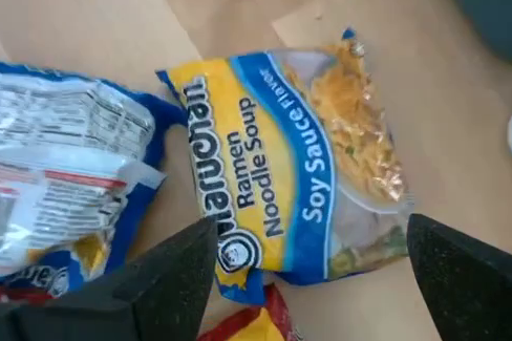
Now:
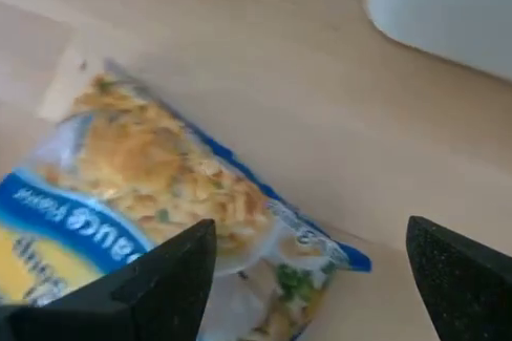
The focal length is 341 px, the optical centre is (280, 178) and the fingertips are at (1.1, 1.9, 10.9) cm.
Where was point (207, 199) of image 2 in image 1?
[378, 160]
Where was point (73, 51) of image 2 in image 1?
[321, 4]
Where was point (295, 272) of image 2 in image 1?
[400, 236]
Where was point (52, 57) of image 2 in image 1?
out of view
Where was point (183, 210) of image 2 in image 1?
[362, 156]
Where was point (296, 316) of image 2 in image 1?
[385, 258]
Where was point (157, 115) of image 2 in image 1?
[369, 93]
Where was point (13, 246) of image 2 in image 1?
[241, 99]
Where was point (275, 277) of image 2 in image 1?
[389, 230]
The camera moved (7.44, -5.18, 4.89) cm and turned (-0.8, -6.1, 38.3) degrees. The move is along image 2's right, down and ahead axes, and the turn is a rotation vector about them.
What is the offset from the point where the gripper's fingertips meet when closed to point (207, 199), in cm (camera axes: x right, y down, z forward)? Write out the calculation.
Match in image 1: (378, 160)
Lens distortion: small
Corrected for the turn = (378, 160) rotated by (0.8, 6.1, -38.3) degrees = (381, 84)
Parallax in x = 381 - 207 = 174 px
Pixels from centre = 381 - 280 = 101 px
Depth = (focal length · move right - pixels from centre · move ahead) / parallax = (341 · 7.44 - 101 · 4.89) / 174 = (2537.04 - 493.89) / 174 = 2043.15 / 174 = 11.7 cm
Right of the camera = (x - centre x) · depth / focal length = (207 - 280) · 11.7 / 341 = -2.5 cm
Down from the camera = (y - centre y) · depth / focal length = (199 - 178) · 11.7 / 341 = 0.7 cm
From the fingertips = (right, down, depth) - fingertips = (-2.5, 0.7, 11.7) - (1.1, 1.9, 10.9) = (-3.6, -1.2, 0.8) cm
Between the fingers? maybe
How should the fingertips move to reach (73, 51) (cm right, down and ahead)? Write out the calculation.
Match in image 1: (321, 4)
Lens distortion: small
Corrected for the turn = (321, 4) rotated by (0.8, 6.1, -38.3) degrees = (236, -1)
Parallax in x = 236 - 73 = 163 px
Pixels from centre = 236 - 280 = -44 px
Depth = (focal length · move right - pixels from centre · move ahead) / parallax = (341 · 7.44 - (-44) · 4.89) / 163 = (2537.04 - (-215.16)) / 163 = 2752.2 / 163 = 16.9 cm
Right of the camera ≈ -10.4 cm
Down from the camera ≈ -6.4 cm
From the fingertips = (right, down, depth) - fingertips = (-10.4, -6.4, 16.9) - (1.1, 1.9, 10.9) = (-11.5, -8.3, 6.0) cm
Between the fingers? no
